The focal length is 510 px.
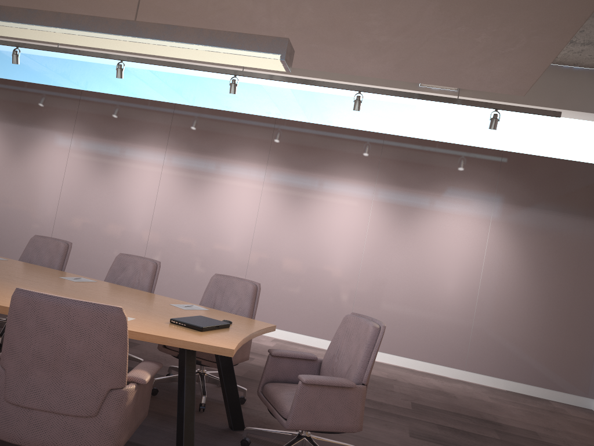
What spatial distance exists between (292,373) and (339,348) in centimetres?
36

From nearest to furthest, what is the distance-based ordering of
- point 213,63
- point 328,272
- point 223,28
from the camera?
point 223,28
point 328,272
point 213,63

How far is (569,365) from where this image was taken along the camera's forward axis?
6438 millimetres

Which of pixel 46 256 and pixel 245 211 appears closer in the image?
pixel 46 256

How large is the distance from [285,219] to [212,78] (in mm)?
2549

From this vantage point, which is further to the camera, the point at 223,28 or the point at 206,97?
the point at 206,97

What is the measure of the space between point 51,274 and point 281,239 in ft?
12.0

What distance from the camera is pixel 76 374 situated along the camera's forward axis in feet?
6.90

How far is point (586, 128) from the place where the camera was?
22.7 ft

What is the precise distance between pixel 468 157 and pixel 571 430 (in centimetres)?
341

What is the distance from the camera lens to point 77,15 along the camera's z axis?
3.35 m

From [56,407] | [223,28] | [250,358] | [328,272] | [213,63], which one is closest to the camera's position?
[56,407]

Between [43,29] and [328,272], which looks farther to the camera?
[328,272]

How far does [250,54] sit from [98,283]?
2.13m

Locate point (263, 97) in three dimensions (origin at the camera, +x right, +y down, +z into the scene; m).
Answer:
(-0.51, -1.89, 7.74)

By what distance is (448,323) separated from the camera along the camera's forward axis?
673cm

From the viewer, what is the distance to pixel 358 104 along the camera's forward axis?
583 cm

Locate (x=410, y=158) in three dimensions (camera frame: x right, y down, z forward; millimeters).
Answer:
(1543, -876, 6966)

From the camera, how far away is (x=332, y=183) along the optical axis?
7.13m

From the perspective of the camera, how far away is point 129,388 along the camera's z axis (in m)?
2.22

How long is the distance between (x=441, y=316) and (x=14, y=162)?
6778 mm

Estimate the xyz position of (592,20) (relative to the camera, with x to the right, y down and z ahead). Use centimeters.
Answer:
(315, -216, 549)

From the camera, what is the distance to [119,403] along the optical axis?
218cm
